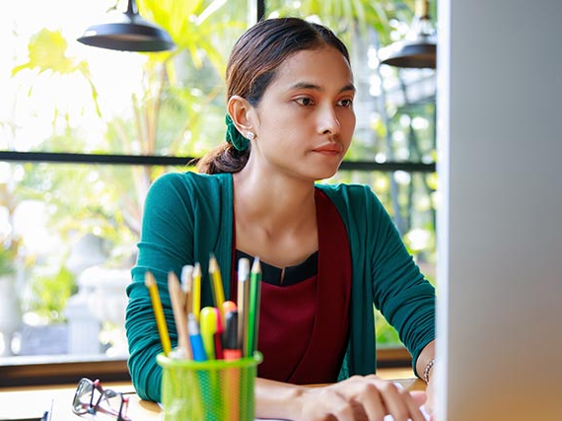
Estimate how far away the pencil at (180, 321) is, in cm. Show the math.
Edges: (175, 274), (187, 359)
True size parallel to the image plane ≈ 8.0 cm
Size in pixels = sqrt((187 - 175)^2 + (359 - 274)^2) = 86 px
Focal length ≈ 830 px
Depth = focal length * true size / size in pixels = 830 * 8.0 / 86 = 77.2 cm
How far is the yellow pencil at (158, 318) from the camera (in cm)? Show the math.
Edges: (147, 271), (169, 355)
True size parallel to the image plane ≈ 8.2 cm
Size in pixels = sqrt((169 - 147)^2 + (355 - 271)^2) = 87 px
Depth = focal length * true size / size in pixels = 830 * 8.2 / 87 = 78.2 cm
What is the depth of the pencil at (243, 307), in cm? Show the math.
Edges: (243, 257), (243, 356)
True size parallel to the image plane ≈ 9.4 cm
Size in pixels = 356 - 257 = 99 px
Depth = focal length * true size / size in pixels = 830 * 9.4 / 99 = 78.8 cm
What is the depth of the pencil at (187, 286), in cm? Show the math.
Edges: (188, 265), (186, 312)
True size parallel to the image plane ≈ 4.5 cm
Size in pixels = sqrt((188 - 186)^2 + (312 - 265)^2) = 47 px
Depth = focal length * true size / size in pixels = 830 * 4.5 / 47 = 79.5 cm
